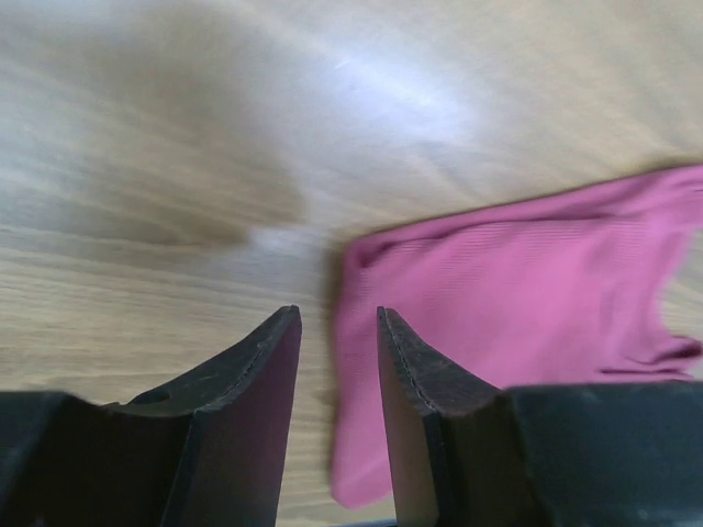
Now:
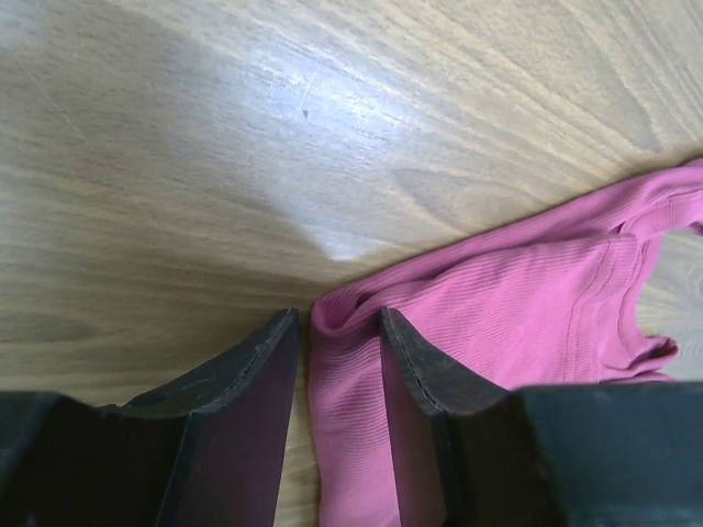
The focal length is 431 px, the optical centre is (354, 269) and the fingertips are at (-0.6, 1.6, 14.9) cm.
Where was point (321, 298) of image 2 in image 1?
[351, 242]
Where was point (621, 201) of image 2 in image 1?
[641, 191]
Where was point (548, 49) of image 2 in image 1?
[573, 46]
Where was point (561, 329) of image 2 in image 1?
[568, 302]
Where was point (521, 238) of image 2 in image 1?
[535, 214]
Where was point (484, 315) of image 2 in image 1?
[492, 277]
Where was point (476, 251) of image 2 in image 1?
[489, 220]
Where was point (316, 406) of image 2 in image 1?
[340, 332]
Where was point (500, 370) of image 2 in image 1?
[506, 330]
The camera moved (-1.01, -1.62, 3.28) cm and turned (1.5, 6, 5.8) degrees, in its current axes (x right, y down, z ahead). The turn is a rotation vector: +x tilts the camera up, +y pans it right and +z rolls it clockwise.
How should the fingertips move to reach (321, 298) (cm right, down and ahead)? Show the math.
Same point in image 1: (351, 242)
Lens distortion: small
Corrected for the turn = (351, 242) rotated by (-1.5, -6, -5.8) degrees = (304, 256)
Disparity in y = 256 − 298 = -42 px
Pixels from centre = 256 − 269 = -13 px
Depth = (focal length × move down − pixels from centre × move ahead) ÷ disparity = (431 × (-1.62) − (-13) × 3.28) ÷ (-42) = (-698.22 − (-42.64)) ÷ (-42) = -655.58 ÷ (-42) = 15.6 cm
Right of the camera = (x − centre x) × depth ÷ focal length = (321 − 354) × 15.6 ÷ 431 = -1.2 cm
Down from the camera = (y − centre y) × depth ÷ focal length = (298 − 269) × 15.6 ÷ 431 = 1.0 cm
From the fingertips = (right, down, depth) − fingertips = (-1.2, 1.0, 15.6) − (-0.6, 1.6, 14.9) = (-0.6, -0.6, 0.7) cm
If I closed now, would that point be between the fingertips? maybe
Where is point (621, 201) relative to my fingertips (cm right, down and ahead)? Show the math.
Same point in image 1: (641, 191)
Lens distortion: small
Corrected for the turn = (641, 191) rotated by (-1.5, -6, -5.8) degrees = (571, 182)
Disparity in x = 571 − 621 = -50 px
Pixels from centre = 571 − 354 = 217 px
Depth = (focal length × move right − pixels from centre × move ahead) ÷ disparity = (431 × (-1.01) − 217 × 3.28) ÷ (-50) = (-435.31 − 711.76) ÷ (-50) = -1147.07 ÷ (-50) = 22.9 cm
Right of the camera ≈ 14.3 cm
Down from the camera ≈ -3.7 cm
From the fingertips = (right, down, depth) − fingertips = (14.3, -3.7, 22.9) − (-0.6, 1.6, 14.9) = (14.9, -5.3, 8.0) cm
If I closed now, would that point be between the fingertips? no
